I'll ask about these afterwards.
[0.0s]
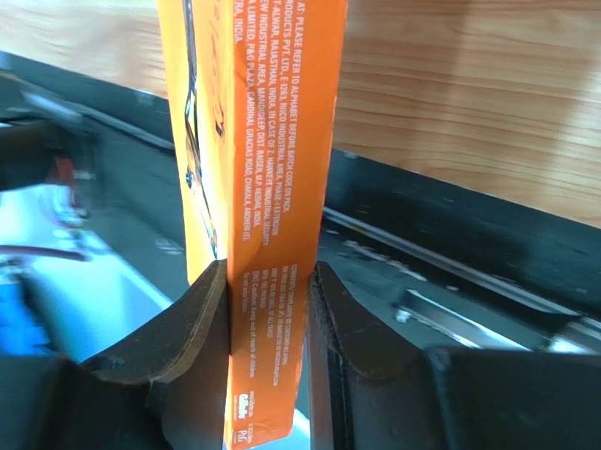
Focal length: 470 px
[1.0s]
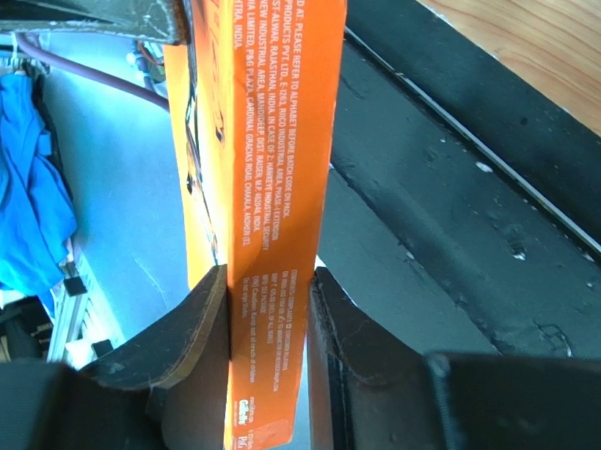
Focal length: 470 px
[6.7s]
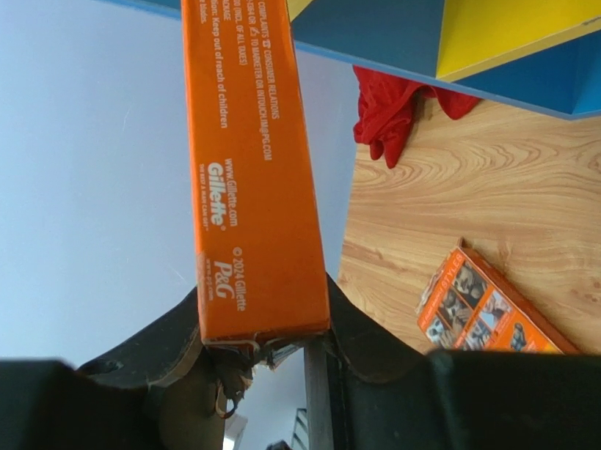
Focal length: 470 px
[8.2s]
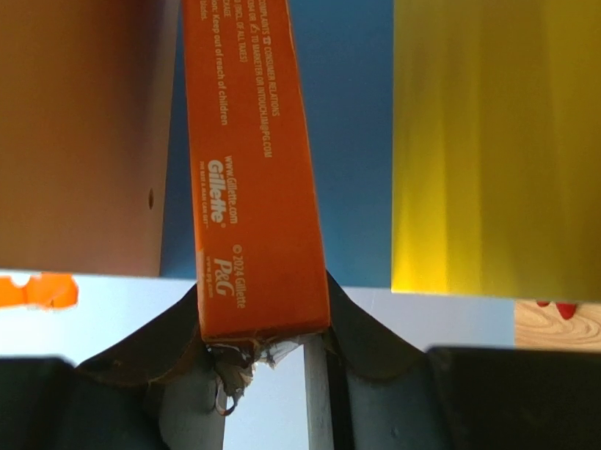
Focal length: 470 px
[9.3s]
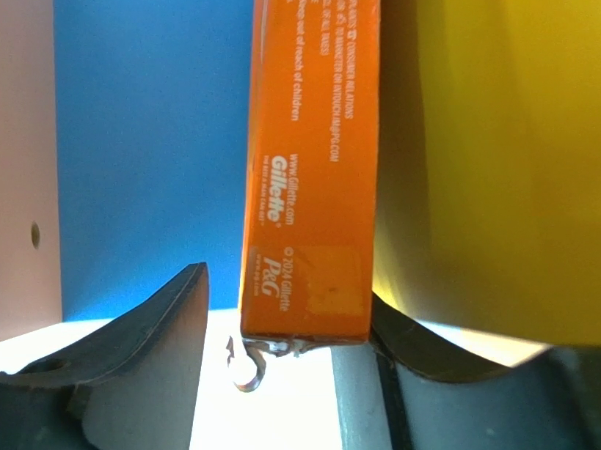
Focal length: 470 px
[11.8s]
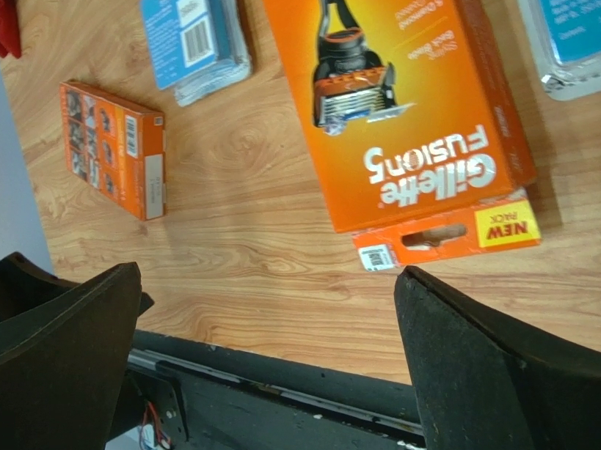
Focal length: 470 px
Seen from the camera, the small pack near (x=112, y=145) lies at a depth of 43 cm.
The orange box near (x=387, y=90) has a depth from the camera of 22 cm.
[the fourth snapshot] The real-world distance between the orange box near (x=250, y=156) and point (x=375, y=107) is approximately 17 cm.
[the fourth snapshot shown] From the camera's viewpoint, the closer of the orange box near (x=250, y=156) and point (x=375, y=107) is the orange box near (x=250, y=156).
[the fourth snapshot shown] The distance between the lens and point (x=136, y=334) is 9 cm.
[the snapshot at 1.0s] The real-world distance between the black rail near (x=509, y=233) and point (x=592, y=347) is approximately 6 cm.
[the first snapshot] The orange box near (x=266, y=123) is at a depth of 10 cm.
